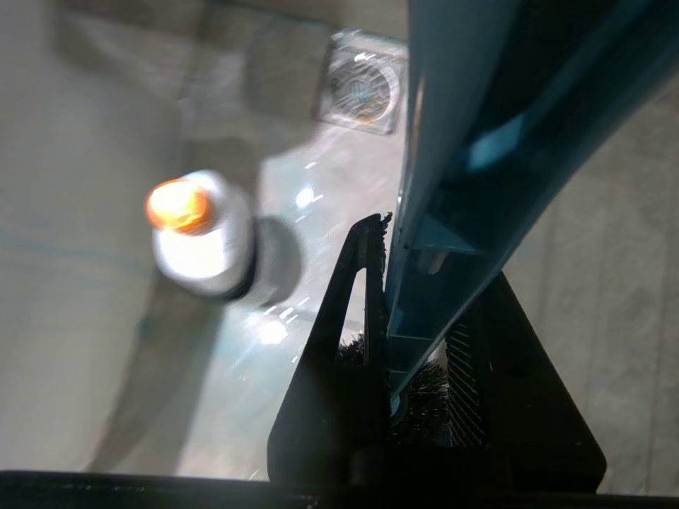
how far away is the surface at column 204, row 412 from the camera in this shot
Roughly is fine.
0.49 m
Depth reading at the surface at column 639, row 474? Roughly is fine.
0.49 m
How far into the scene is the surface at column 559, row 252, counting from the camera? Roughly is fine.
0.54 m
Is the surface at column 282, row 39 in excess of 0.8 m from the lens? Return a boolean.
false
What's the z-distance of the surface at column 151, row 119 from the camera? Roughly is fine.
0.56 m
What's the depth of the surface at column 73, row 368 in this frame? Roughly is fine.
0.48 m
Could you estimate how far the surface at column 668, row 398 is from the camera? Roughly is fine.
0.51 m
